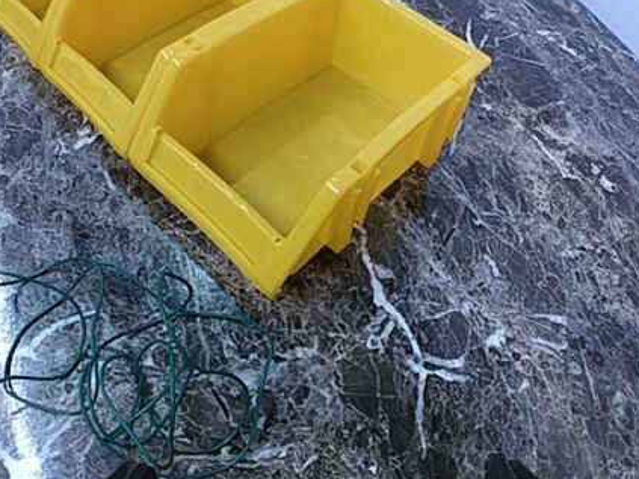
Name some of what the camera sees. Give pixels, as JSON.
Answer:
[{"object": "loosely coiled green cable", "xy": [130, 372]}]

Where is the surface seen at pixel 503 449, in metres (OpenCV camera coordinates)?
(0.096, 0.110, 0.244)

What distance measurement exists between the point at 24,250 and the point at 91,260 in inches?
1.81

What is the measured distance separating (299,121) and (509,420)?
8.89 inches

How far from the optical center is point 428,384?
0.260 m

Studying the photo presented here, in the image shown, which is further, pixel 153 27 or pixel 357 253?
pixel 153 27

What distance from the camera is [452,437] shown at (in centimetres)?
24.7

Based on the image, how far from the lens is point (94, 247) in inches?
11.10

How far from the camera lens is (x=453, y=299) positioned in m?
0.287

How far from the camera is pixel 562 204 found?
329mm

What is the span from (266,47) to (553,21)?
1.050 ft

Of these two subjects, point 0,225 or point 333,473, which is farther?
point 0,225

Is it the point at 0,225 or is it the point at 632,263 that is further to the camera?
the point at 632,263

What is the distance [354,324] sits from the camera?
274 mm

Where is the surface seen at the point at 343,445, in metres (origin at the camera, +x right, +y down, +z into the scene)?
(0.012, 0.101, 0.241)

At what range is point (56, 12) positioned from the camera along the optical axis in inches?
11.60

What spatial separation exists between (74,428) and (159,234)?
0.119 metres

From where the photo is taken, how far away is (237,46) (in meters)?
0.274
